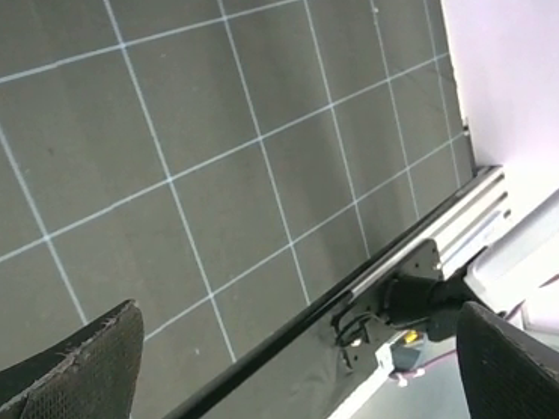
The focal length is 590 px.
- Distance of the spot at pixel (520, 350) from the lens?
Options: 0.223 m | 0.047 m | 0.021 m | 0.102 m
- 0.102 m
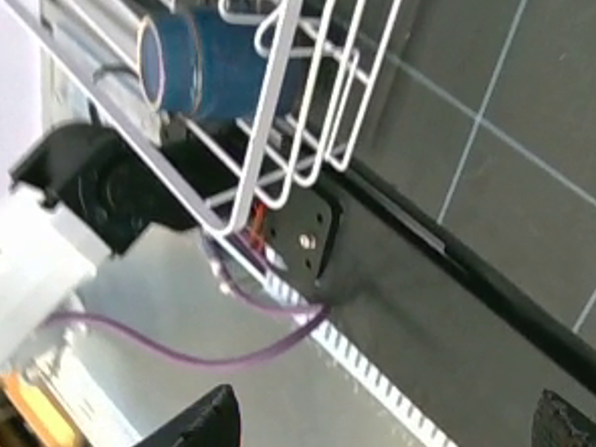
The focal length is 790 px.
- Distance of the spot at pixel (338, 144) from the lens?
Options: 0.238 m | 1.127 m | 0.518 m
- 0.518 m
